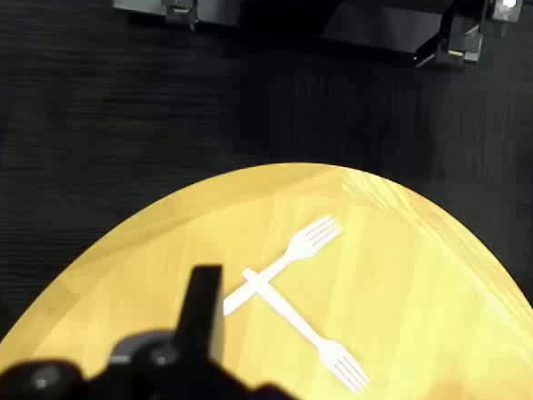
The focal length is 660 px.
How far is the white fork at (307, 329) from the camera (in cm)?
65.6
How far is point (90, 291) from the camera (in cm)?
64.0
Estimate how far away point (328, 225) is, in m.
0.643
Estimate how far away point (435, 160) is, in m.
1.226
